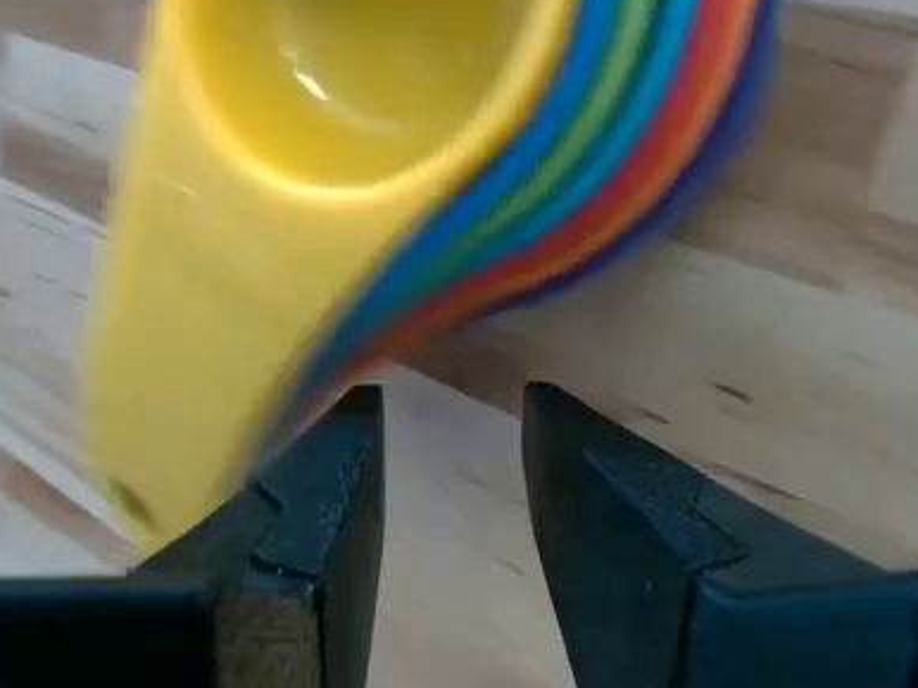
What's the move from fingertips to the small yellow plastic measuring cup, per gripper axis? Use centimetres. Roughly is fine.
left 1, up 5 and forward 2
